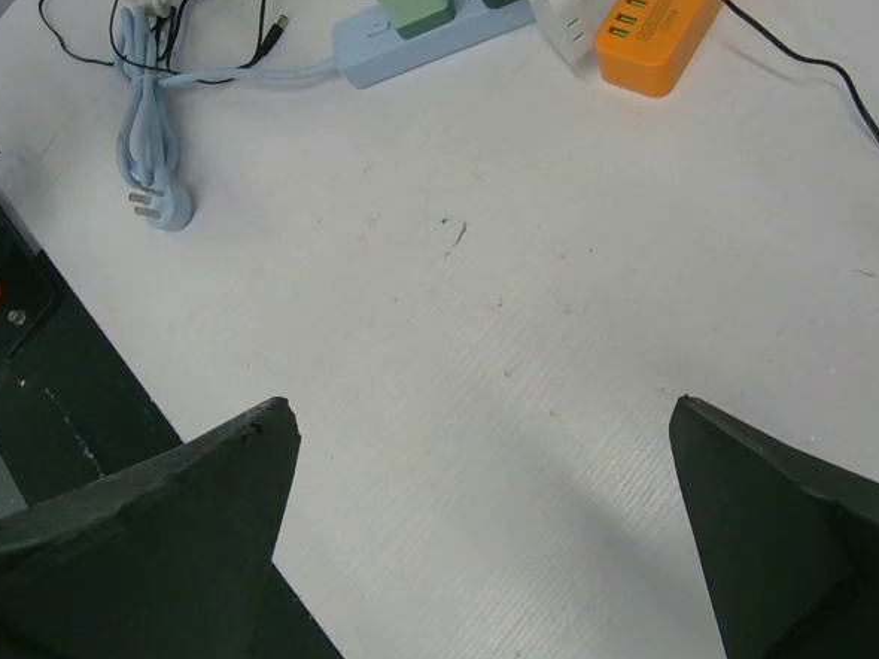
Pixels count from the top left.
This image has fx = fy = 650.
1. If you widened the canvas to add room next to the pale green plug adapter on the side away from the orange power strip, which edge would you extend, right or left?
Left
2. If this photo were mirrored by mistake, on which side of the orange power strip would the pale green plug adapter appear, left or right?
Right
